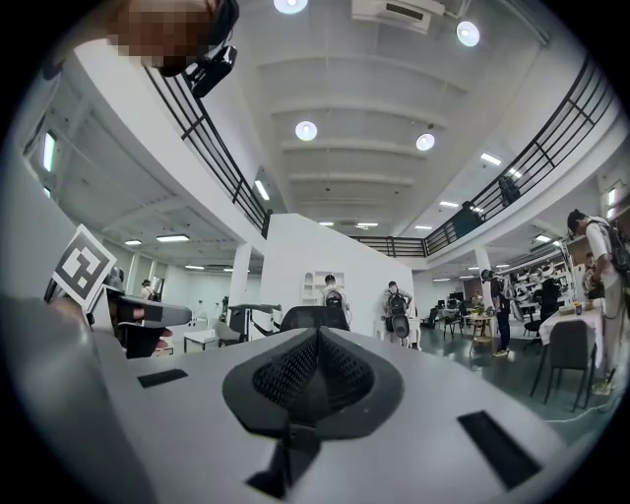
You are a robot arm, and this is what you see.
1. In terms of distance to the camera, which is greater: the spot at <259, 336> or the spot at <451, 245>? Use a full sentence.
Out of the spot at <259, 336> and the spot at <451, 245>, the one further from the camera is the spot at <451, 245>.
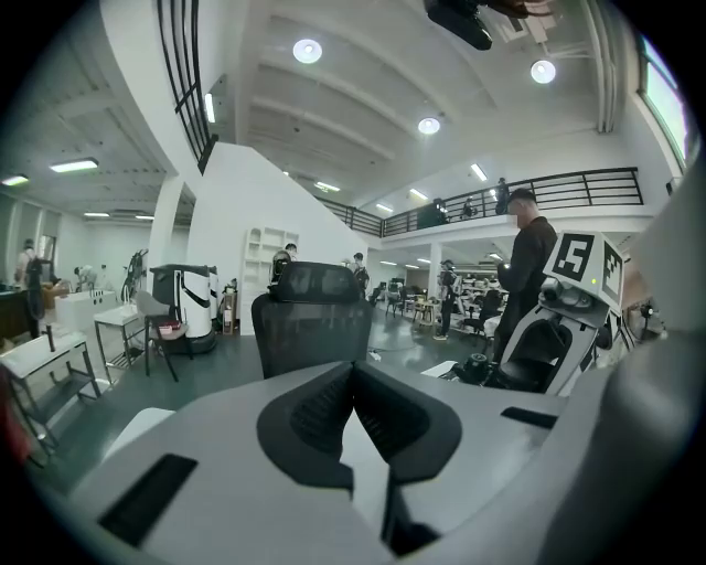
2. In terms of distance to the camera, which is greater: the spot at <215, 333> or the spot at <484, 180>? Use a full sentence.
Out of the spot at <215, 333> and the spot at <484, 180>, the one further from the camera is the spot at <484, 180>.
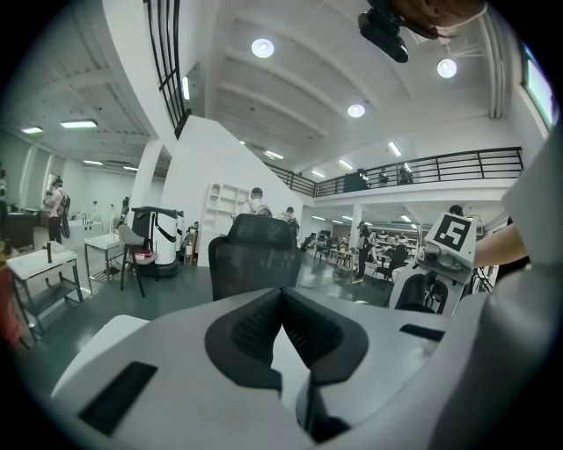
3. In terms of distance to the camera, which is greater: the spot at <309, 160> or the spot at <223, 229>? Use a full sentence.
Out of the spot at <309, 160> and the spot at <223, 229>, the one further from the camera is the spot at <309, 160>.
